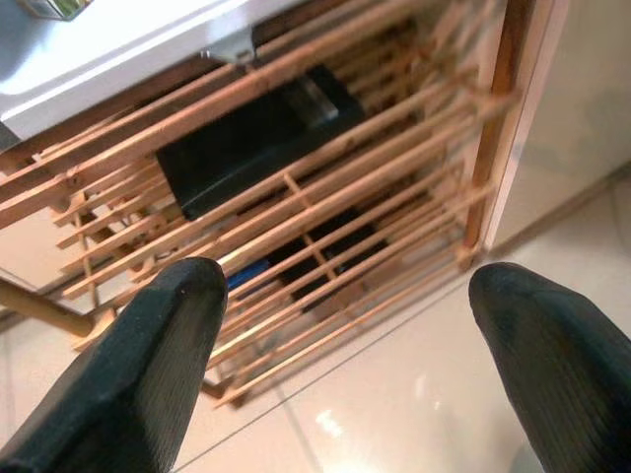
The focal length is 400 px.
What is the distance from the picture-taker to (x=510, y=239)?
0.876 meters

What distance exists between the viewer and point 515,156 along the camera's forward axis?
561 mm

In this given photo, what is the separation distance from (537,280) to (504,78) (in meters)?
0.469

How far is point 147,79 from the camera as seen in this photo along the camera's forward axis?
306mm

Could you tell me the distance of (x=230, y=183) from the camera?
1.495 feet

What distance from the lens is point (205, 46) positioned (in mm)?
306

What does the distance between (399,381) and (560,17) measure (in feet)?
2.077

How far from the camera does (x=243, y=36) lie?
30.9cm

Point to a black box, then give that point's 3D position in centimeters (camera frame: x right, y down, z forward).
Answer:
[251, 138], at (-7.9, -11.8, 47.1)

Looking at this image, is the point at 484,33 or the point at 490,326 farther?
the point at 484,33

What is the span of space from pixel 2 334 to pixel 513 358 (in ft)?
4.186

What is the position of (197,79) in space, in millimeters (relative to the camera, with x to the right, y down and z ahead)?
(-98, -129, 321)

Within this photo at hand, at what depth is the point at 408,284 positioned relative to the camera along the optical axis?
865 millimetres

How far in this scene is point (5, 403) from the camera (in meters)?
0.908

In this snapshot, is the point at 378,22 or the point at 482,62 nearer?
the point at 378,22

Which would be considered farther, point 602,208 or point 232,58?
point 602,208

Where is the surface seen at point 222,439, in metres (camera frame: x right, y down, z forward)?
(-0.192, 0.399, 0.790)

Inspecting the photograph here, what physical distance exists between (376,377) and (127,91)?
0.670 meters
